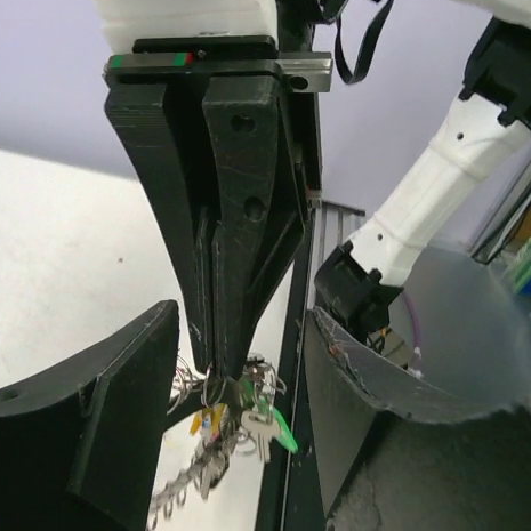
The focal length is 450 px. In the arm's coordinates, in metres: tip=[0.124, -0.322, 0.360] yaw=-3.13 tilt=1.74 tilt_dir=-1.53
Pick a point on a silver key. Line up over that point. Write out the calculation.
Silver key: at (260, 425)
Where the gripper would land: (224, 384)
Offset right in the picture: about 0.025 m
Offset up in the picture: about 0.022 m, ignoring height (the point only appears below the landing spot because of the viewpoint)
Picture right, in the arm's axes = (cos(yaw), sin(yaw)) = (cos(-3.13), sin(-3.13)) = (-1.000, -0.012)
Picture up, in the arm's axes = (-sin(yaw), cos(yaw)) = (0.012, -1.000)
Move = offset right * picture right + offset up * picture up = 0.025 * (-1.000, -0.012) + 0.022 * (0.012, -1.000) = (-0.025, -0.022) m
New position = tip + move = (0.124, -0.322) + (-0.025, -0.022) = (0.099, -0.344) m
Length of the move = sqrt((-0.025)^2 + (-0.022)^2) = 0.033 m
Lined up already (within 0.02 m)? 0.033 >= 0.02, so no
